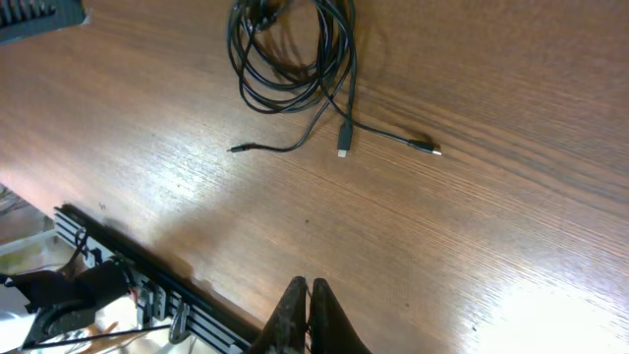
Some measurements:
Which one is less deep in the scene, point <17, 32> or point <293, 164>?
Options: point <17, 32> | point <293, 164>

point <17, 32>

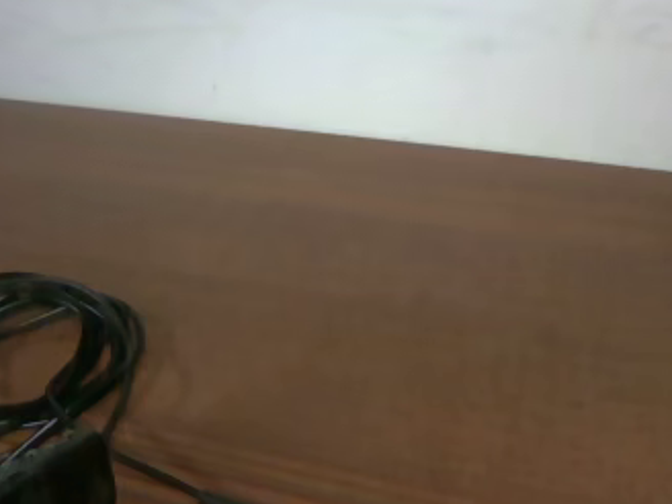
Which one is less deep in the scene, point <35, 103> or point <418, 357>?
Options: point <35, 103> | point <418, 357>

point <418, 357>

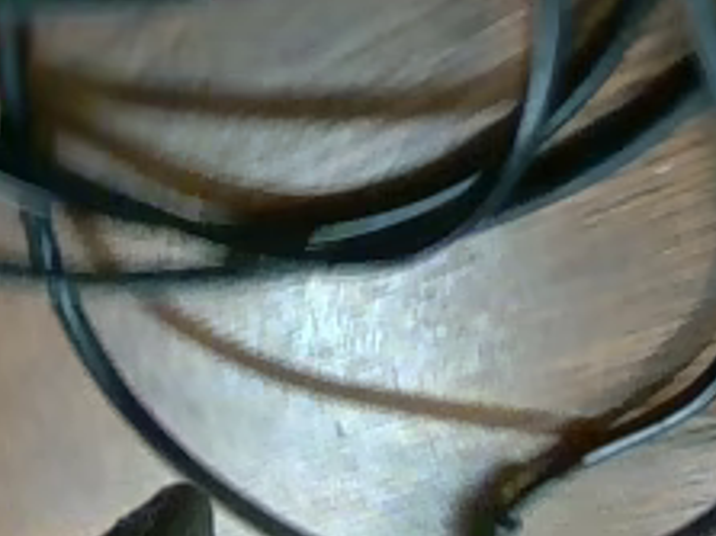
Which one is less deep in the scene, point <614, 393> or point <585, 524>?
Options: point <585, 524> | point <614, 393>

point <614, 393>

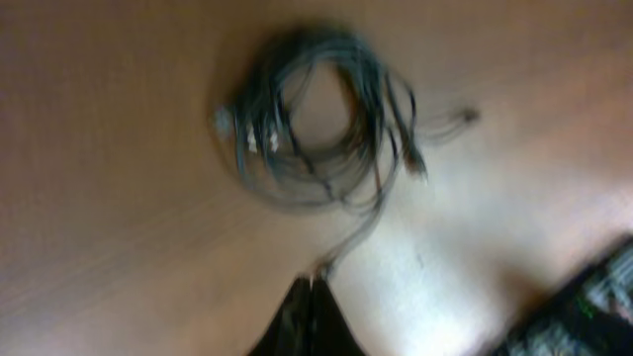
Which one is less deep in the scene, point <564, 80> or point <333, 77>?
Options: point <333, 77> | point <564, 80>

point <333, 77>

